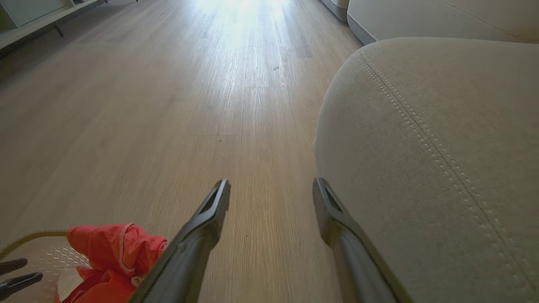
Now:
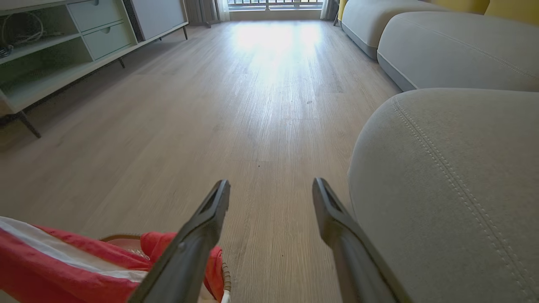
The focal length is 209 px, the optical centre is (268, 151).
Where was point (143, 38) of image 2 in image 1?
[81, 1]
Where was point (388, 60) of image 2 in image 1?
[358, 21]
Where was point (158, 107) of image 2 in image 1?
[102, 79]
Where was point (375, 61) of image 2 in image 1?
[346, 24]
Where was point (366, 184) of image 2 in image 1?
[330, 152]
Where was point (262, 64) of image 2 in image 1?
[225, 28]
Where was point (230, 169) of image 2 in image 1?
[187, 146]
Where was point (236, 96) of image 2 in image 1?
[195, 64]
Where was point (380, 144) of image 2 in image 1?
[344, 105]
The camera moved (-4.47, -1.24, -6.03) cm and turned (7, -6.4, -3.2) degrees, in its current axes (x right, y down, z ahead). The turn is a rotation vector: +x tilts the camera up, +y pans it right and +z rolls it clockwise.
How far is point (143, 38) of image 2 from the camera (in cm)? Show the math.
Same point in image 1: (81, 1)
Lens distortion: too large to triangulate
Depth ≈ 153.8 cm
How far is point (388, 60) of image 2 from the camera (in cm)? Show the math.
Same point in image 1: (358, 21)
Lens distortion: small
With the camera's turn undone = (358, 21) rotated by (-7, 6.4, 3.2) degrees = (387, 54)
Parallax in y = 54 − 60 = -6 px, too small to triangulate
Depth ≈ 119.2 cm
